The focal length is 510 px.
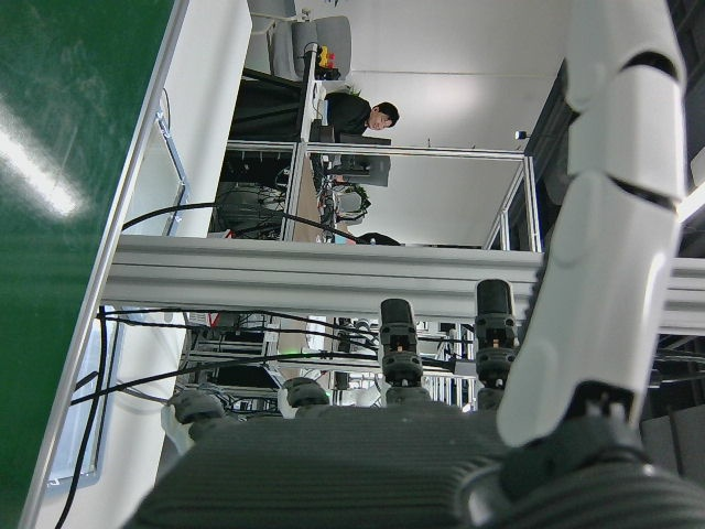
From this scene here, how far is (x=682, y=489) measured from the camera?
0.072m

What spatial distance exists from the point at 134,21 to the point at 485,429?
327 mm

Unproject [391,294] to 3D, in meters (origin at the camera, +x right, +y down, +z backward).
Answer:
(0.032, 0.023, -0.437)

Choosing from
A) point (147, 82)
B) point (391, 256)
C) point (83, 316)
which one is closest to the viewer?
point (83, 316)

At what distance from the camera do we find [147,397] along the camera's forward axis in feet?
3.056

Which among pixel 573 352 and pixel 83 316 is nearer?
pixel 573 352

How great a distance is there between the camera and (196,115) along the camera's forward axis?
1147 mm

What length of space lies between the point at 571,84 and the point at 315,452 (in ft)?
0.292

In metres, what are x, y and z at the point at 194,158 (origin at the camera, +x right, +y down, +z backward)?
(-0.358, -0.247, -1.147)

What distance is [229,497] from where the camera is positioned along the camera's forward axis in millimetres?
80

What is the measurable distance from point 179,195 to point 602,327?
89.5 centimetres

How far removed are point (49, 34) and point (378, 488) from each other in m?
0.249

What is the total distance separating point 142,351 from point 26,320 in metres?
0.781

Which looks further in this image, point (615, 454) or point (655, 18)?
point (655, 18)

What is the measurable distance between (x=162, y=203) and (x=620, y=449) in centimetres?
85.8

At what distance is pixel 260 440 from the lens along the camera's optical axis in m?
0.095

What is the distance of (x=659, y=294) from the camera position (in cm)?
8.2

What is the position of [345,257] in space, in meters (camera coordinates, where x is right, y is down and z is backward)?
(-0.008, -0.010, -0.450)

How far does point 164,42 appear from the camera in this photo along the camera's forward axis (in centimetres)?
36.8

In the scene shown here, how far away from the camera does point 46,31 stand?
0.229 metres

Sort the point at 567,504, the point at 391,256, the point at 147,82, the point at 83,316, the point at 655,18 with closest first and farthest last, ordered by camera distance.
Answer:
1. the point at 567,504
2. the point at 655,18
3. the point at 83,316
4. the point at 147,82
5. the point at 391,256

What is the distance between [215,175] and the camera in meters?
1.295

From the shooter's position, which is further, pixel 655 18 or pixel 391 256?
pixel 391 256
